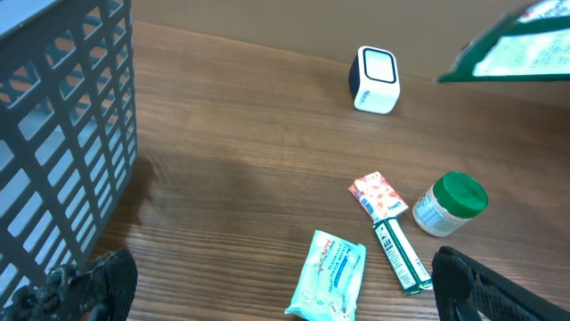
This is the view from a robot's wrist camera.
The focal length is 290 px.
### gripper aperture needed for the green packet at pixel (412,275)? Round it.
3cm.

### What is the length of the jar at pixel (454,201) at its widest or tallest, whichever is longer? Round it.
10cm.

